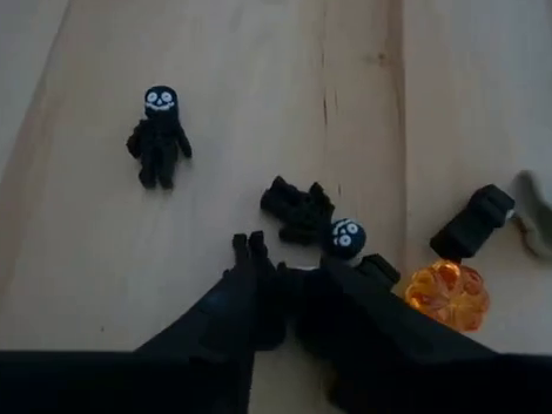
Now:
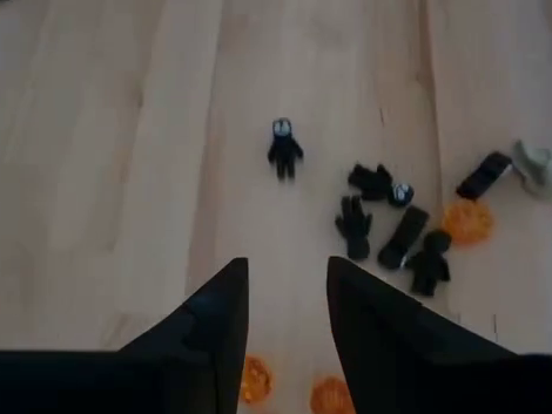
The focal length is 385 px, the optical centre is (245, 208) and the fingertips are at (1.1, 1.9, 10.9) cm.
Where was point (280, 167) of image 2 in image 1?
[148, 168]
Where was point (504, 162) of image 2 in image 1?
[505, 204]
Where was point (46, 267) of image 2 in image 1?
out of view
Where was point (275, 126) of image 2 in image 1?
[149, 96]
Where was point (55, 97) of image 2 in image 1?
out of view
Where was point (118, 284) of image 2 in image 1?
out of view
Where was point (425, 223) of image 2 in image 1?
[393, 287]
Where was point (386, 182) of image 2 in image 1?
[324, 215]
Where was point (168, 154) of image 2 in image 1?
out of view
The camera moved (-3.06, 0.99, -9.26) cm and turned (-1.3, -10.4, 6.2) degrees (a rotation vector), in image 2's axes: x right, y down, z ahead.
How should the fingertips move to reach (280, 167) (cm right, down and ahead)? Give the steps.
In image 1: (148, 168)
Lens distortion: small
With the camera's turn undone = (148, 168) rotated by (1.3, 10.4, -6.2) degrees = (215, 167)
Parallax in x = 215 − 280 = -65 px
Pixels from centre = 215 − 245 = -30 px
Depth = (focal length × move right − pixels from centre × move ahead) / parallax = (385 × (-3.06) − (-30) × (-9.26)) / (-65) = (-1178.1 − 277.8) / (-65) = -1455.9 / (-65) = 22.4 cm
Right of the camera = (x − centre x) × depth / focal length = (280 − 245) × 22.4 / 385 = 2.0 cm
Down from the camera = (y − centre y) × depth / focal length = (167 − 208) × 22.4 / 385 = -2.4 cm
From the fingertips = (right, down, depth) − fingertips = (2.0, -2.4, 22.4) − (1.1, 1.9, 10.9) = (0.9, -4.3, 11.5) cm
Would closing now pinch that exact spot? no
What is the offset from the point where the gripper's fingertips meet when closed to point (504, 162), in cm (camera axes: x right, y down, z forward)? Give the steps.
In image 1: (505, 204)
Lens distortion: small
With the camera's turn undone = (505, 204) rotated by (1.3, 10.4, -6.2) degrees = (620, 157)
Parallax in x = 620 − 504 = 116 px
Pixels from centre = 620 − 245 = 375 px
Depth = (focal length × move right − pixels from centre × move ahead) / parallax = (385 × (-3.06) − 375 × (-9.26)) / 116 = (-1178.1 − (-3472.5)) / 116 = 2294.4 / 116 = 19.8 cm
Right of the camera ≈ 13.5 cm
Down from the camera ≈ -2.4 cm
From the fingertips = (right, down, depth) − fingertips = (13.5, -2.4, 19.8) − (1.1, 1.9, 10.9) = (12.4, -4.3, 8.9) cm
Would closing now pinch that exact spot? no
